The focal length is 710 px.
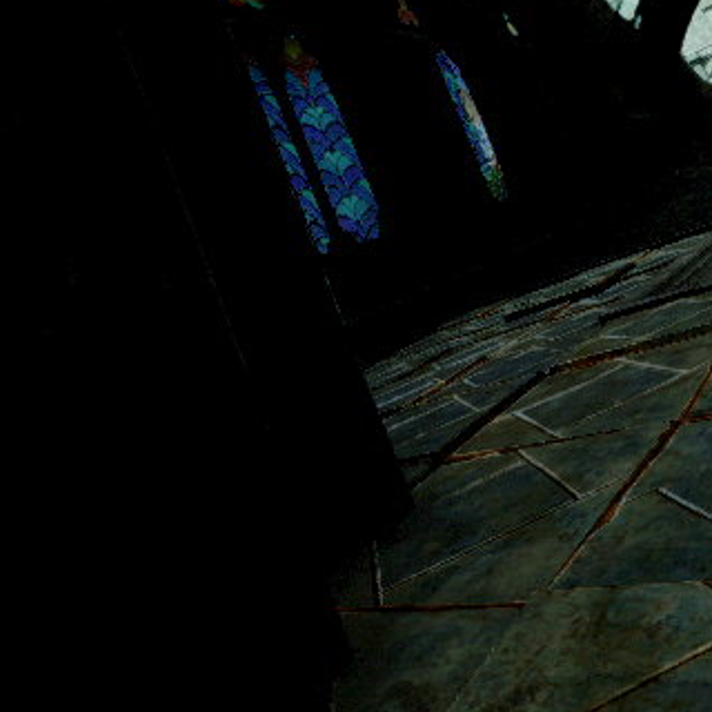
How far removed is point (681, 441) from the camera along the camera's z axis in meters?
1.67

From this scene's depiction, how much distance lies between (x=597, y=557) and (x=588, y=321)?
2829 millimetres

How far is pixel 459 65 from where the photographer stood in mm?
10505

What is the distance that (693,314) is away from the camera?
107 inches

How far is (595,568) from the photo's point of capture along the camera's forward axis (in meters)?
1.26

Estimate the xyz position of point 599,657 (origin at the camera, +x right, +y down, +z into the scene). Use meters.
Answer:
(0.32, 0.38, 0.98)

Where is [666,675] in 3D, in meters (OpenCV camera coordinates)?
(0.37, 0.36, 0.89)

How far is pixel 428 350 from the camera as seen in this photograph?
607cm

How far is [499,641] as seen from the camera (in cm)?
113

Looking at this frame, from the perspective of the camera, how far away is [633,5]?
12408 millimetres

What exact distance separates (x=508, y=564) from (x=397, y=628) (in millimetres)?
244

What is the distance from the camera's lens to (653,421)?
1.90 meters

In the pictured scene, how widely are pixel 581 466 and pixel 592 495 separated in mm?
206

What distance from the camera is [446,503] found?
1.97 metres

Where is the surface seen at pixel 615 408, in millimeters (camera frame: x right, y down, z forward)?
(791, 145, 2144)

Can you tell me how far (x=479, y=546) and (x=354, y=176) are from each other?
1975cm

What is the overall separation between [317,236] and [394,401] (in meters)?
26.5
